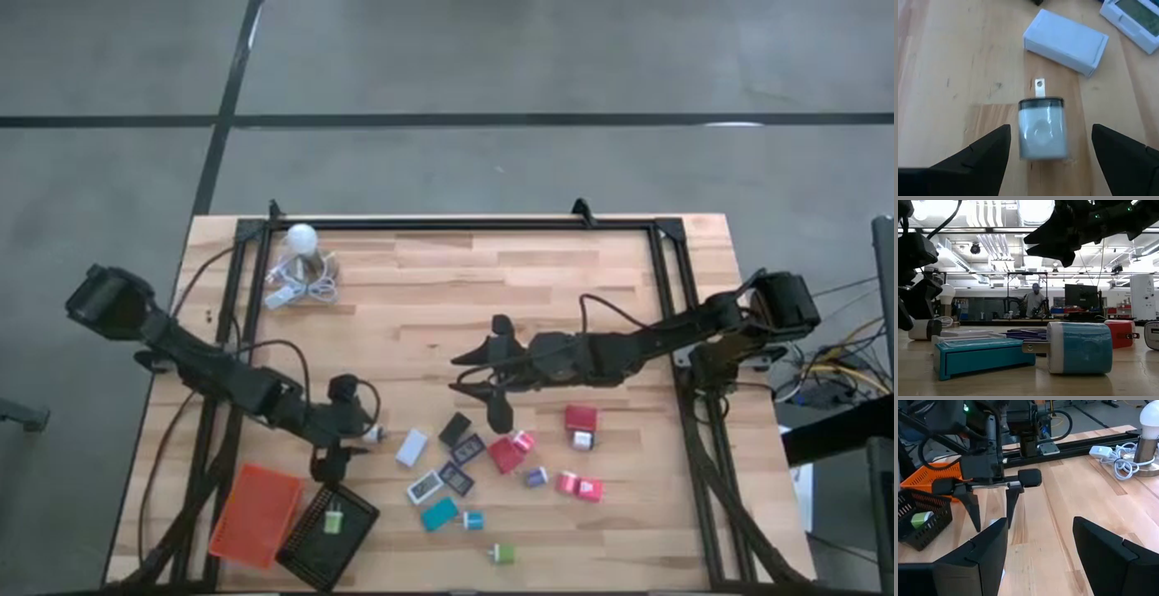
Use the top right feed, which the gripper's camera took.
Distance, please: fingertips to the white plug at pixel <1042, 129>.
Approx. 1.5 cm
